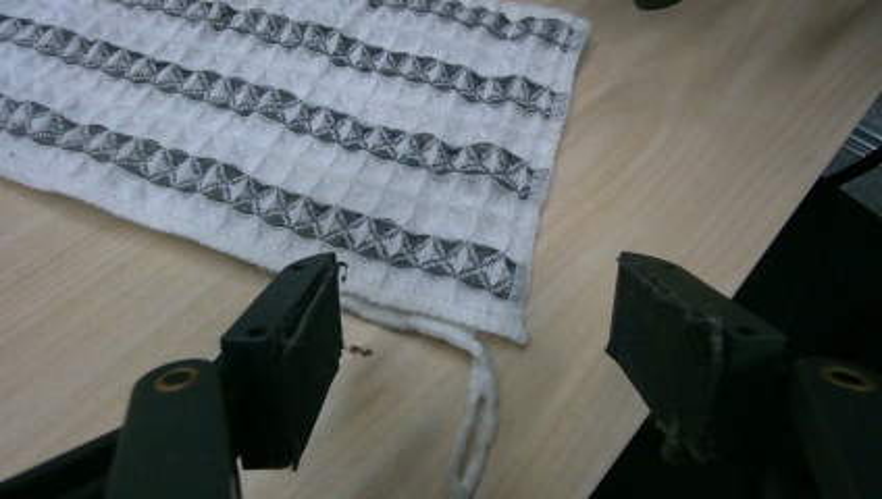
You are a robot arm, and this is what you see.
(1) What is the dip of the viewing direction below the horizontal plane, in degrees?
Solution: 64 deg
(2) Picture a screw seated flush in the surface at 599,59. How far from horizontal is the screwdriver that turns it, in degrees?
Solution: 90 deg
